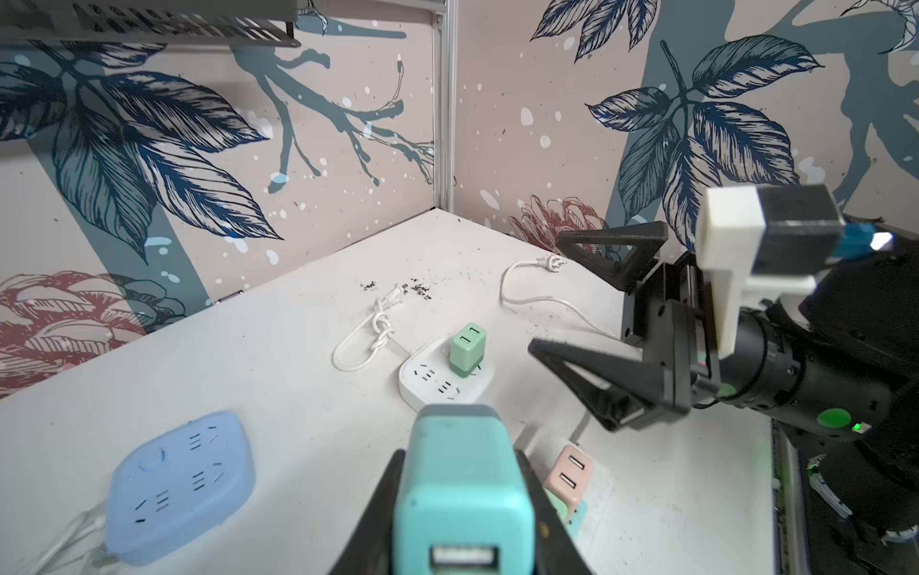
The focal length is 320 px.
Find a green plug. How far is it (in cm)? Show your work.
Pixel: (467, 346)
Edge pixels: (453, 370), (481, 328)
Apparent size = sqrt((481 - 453)^2 + (370 - 328)^2) = 50 px
Real size ≈ 5.7 cm
Depth = focal length * real size / apparent size = 320 * 5.7 / 50 = 36.5 cm
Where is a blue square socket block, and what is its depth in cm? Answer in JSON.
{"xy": [183, 482], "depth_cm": 28.0}
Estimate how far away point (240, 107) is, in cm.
48.9
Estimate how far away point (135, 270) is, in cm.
45.3
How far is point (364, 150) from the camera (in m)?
0.679
